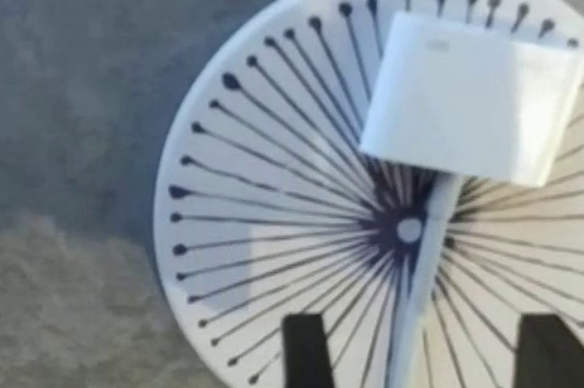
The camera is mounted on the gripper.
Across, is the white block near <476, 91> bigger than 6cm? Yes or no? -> no
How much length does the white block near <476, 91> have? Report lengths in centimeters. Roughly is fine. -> close to 4cm
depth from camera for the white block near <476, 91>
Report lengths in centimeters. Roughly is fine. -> 17cm from the camera.
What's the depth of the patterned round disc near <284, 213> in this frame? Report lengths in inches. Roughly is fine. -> About 7in from the camera.
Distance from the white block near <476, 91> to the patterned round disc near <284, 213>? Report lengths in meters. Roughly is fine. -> My estimate is 0.04m.
